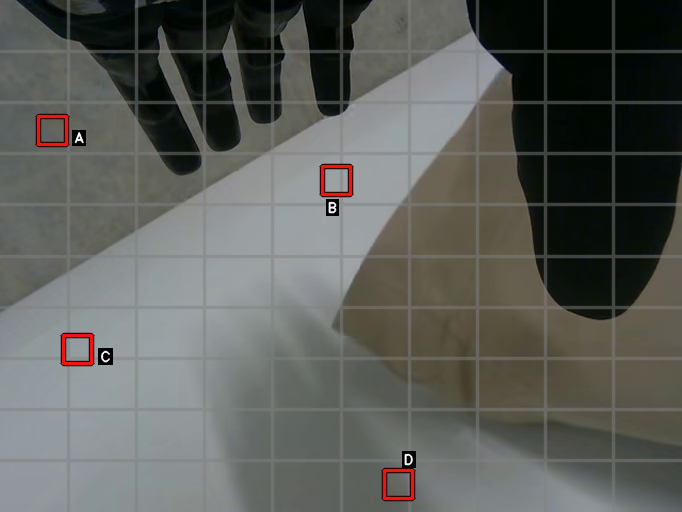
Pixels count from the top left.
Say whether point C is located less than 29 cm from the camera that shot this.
no
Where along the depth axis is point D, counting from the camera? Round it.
16 cm
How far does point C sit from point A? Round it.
30 cm
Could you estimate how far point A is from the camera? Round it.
51 cm
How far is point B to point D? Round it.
33 cm
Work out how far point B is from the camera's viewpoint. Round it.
44 cm
